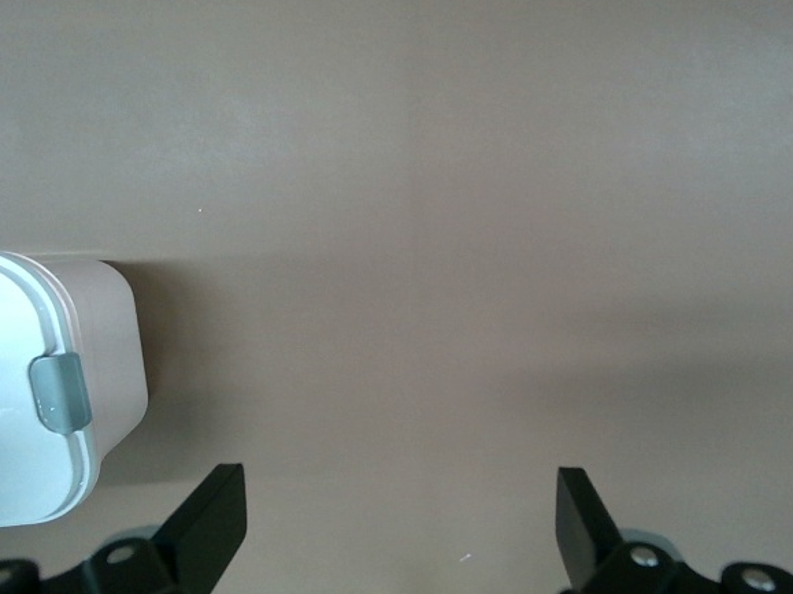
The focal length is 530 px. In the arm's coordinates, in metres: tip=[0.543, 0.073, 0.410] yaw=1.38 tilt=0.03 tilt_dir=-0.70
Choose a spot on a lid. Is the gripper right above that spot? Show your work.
Lid: pixel (47, 440)
Going straight down, the gripper lands at: (433, 290)
Error right in the picture ≈ -0.308 m
Error up in the picture ≈ -0.094 m
Picture right, in the arm's axes = (cos(yaw), sin(yaw)) = (cos(1.38), sin(1.38)) = (0.190, 0.982)
Picture up, in the arm's axes = (-sin(yaw), cos(yaw)) = (-0.982, 0.190)
Move = error right * picture right + error up * picture up = -0.308 * (0.190, 0.982) + (-0.094) * (-0.982, 0.190) = (0.034, -0.320) m
Goal = tip + move = (0.543, 0.073) + (0.034, -0.320) = (0.577, -0.247) m
Distance to move = sqrt(0.034^2 + (-0.320)^2) = 0.322 m
Lined up (within 0.02 m)? 0.322 >= 0.02, so no
